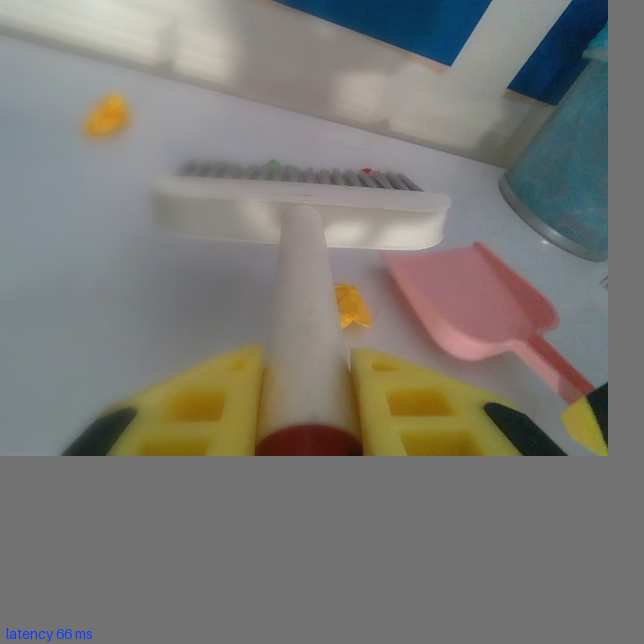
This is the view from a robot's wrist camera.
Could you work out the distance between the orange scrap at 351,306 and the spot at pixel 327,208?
6.2 inches.
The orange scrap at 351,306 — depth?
12.3 inches.
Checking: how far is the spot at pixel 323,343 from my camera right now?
3.7 inches.
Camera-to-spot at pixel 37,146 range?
13.3 inches.
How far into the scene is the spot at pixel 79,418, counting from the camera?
8.1 inches.
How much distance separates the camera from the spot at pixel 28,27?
18.5 inches.
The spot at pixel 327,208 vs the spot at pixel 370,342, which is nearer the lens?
The spot at pixel 327,208.
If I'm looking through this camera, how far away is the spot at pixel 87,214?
12.0 inches.
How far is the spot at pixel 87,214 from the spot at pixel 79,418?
6.4 inches.
